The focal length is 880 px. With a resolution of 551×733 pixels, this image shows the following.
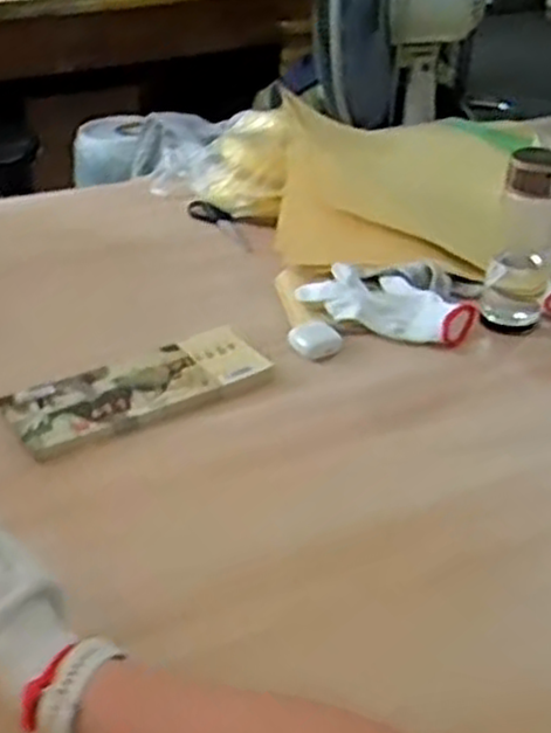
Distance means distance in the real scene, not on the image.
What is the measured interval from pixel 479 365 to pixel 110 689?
0.568 metres

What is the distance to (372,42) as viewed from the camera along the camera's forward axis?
1589mm

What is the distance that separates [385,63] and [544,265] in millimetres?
726

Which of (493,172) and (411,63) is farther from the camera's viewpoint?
(411,63)

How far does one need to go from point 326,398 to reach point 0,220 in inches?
24.26

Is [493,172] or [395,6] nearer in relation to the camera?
[493,172]

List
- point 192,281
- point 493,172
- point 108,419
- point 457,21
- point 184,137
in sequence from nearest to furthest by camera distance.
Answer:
point 108,419 < point 493,172 < point 192,281 < point 184,137 < point 457,21

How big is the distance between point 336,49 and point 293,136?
31.5 cm

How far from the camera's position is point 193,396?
2.759 ft

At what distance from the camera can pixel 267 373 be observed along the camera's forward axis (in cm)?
88.7

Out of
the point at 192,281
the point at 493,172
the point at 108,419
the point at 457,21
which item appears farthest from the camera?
the point at 457,21

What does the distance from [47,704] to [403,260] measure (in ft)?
2.393

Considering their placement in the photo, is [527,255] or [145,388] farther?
[527,255]

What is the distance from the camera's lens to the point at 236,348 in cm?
91.9

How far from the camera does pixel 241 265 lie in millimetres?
1123

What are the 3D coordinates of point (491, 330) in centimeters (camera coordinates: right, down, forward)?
(23.4, -3.8, 98.8)

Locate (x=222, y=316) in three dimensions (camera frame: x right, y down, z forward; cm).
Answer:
(-6.4, -6.0, 105.8)

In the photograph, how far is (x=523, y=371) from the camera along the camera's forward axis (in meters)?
0.924

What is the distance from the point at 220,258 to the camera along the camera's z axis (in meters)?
1.144

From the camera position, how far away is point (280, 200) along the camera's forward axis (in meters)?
1.154

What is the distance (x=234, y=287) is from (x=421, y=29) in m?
0.708

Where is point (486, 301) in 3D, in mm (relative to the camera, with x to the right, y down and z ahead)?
(235, -72, 1020)

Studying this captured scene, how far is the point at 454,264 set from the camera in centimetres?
107.5
